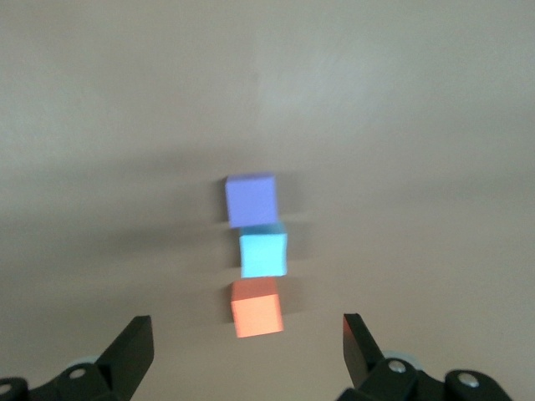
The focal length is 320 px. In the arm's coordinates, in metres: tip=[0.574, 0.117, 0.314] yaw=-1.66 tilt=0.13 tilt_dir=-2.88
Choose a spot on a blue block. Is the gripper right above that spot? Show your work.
Blue block: at (262, 242)
Where the gripper would land: (250, 203)
Error right in the image ≈ 0.015 m
Error up in the image ≈ -0.056 m
Image right, in the arm's axes = (cos(yaw), sin(yaw)) = (cos(-1.66), sin(-1.66)) = (-0.089, -0.996)
Image up, in the arm's axes = (-sin(yaw), cos(yaw)) = (0.996, -0.089)
Move = error right × image right + error up × image up = 0.015 × (-0.089, -0.996) + (-0.056) × (0.996, -0.089) = (-0.057, -0.010) m
Goal = tip + move = (0.574, 0.117) + (-0.057, -0.010) = (0.517, 0.107) m
Distance to move = √((-0.057)² + (-0.010)²) = 0.058 m
Lined up (within 0.02 m)? 0.058 ≥ 0.02, so no
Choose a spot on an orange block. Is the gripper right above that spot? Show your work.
Orange block: at (255, 302)
Where the gripper would land: (250, 203)
Error right in the image ≈ 0.003 m
Error up in the image ≈ -0.145 m
Image right, in the arm's axes = (cos(yaw), sin(yaw)) = (cos(-1.66), sin(-1.66)) = (-0.089, -0.996)
Image up, in the arm's axes = (-sin(yaw), cos(yaw)) = (0.996, -0.089)
Move = error right × image right + error up × image up = 0.003 × (-0.089, -0.996) + (-0.145) × (0.996, -0.089) = (-0.145, 0.010) m
Goal = tip + move = (0.574, 0.117) + (-0.145, 0.010) = (0.429, 0.127) m
Distance to move = √((-0.145)² + 0.010²) = 0.145 m
Lined up (within 0.02 m)? 0.145 ≥ 0.02, so no
